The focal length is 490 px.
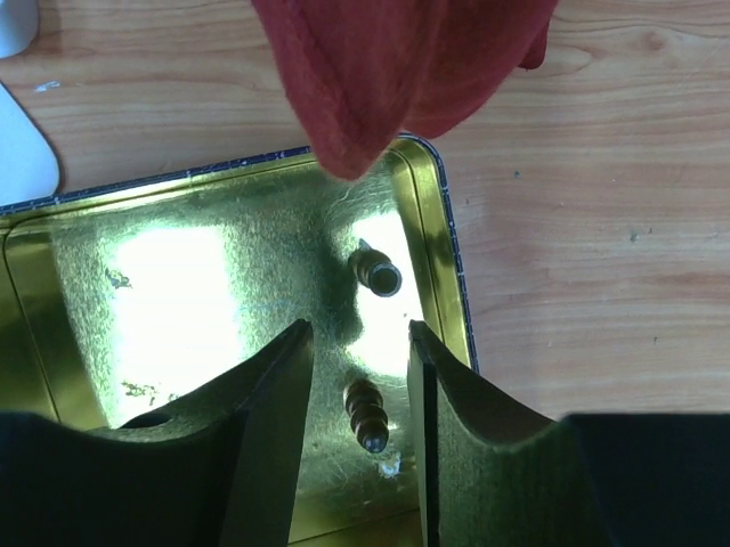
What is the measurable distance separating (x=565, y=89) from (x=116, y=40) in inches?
7.44

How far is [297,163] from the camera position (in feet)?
0.673

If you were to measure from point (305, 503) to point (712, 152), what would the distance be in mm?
255

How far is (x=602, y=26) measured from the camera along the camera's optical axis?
213 mm

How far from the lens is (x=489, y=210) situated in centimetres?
22.0

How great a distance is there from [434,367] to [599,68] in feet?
0.602

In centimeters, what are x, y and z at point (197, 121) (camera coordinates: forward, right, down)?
(20.2, -6.8, -6.2)

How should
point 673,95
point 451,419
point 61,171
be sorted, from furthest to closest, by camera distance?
point 673,95 > point 61,171 > point 451,419

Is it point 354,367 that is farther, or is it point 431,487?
point 354,367

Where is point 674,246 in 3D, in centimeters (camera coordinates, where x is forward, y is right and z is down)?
(23.2, 15.1, -1.3)

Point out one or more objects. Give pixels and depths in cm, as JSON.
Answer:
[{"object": "shiny gold tin", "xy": [48, 286], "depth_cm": 20.2}]

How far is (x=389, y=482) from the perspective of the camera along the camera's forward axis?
0.233m

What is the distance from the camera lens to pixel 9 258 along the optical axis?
0.635ft

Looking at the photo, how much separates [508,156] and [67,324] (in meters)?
0.202

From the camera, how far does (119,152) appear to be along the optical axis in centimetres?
20.1

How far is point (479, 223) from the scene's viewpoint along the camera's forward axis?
0.220 meters

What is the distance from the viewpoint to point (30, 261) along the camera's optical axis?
0.652 feet

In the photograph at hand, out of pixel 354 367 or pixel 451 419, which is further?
pixel 354 367
